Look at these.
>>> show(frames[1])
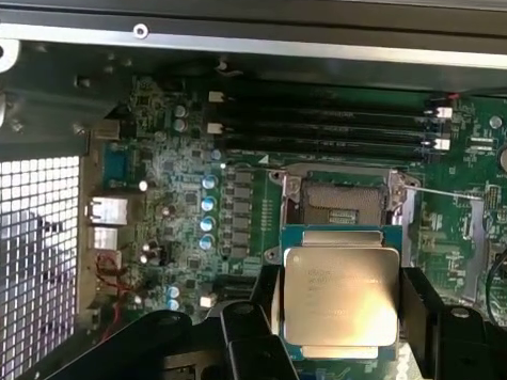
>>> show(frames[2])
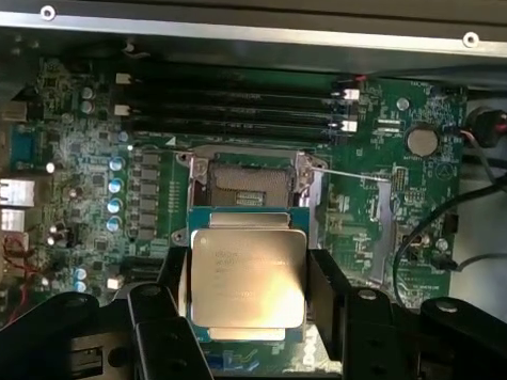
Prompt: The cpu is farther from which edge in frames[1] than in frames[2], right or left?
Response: Left.

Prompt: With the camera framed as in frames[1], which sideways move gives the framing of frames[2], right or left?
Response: Right.

